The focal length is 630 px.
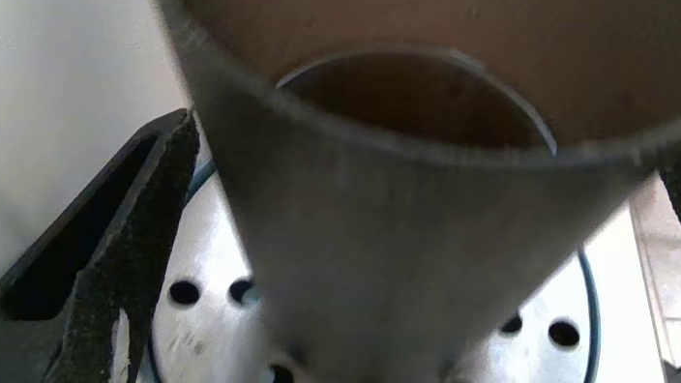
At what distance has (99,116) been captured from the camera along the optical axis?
129 mm

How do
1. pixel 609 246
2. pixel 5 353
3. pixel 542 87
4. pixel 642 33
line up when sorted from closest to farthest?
pixel 5 353 < pixel 642 33 < pixel 542 87 < pixel 609 246

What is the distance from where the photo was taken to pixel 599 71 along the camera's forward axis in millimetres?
115

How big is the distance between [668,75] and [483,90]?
0.167 feet

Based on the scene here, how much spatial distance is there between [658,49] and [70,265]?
97 millimetres

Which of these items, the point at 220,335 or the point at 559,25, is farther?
the point at 220,335

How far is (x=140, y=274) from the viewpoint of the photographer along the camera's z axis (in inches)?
4.01

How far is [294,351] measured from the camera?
0.492 ft

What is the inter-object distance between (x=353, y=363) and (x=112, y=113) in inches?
2.86

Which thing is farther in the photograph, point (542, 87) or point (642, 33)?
point (542, 87)

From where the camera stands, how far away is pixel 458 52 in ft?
0.47

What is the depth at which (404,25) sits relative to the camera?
0.467ft

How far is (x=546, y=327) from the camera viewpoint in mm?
169

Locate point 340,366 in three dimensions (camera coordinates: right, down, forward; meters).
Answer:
(0.000, 0.037, 0.137)

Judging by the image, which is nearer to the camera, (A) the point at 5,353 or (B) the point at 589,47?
(A) the point at 5,353

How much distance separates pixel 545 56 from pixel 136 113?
91mm

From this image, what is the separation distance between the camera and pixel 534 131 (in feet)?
0.45

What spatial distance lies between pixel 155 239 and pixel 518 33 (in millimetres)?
84

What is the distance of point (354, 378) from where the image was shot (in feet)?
0.47

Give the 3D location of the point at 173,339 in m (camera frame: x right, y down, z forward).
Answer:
(-0.042, 0.037, 0.162)

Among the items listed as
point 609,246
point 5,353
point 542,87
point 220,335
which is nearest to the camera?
point 5,353

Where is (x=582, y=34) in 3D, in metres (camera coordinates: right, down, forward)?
(0.047, -0.030, 0.117)
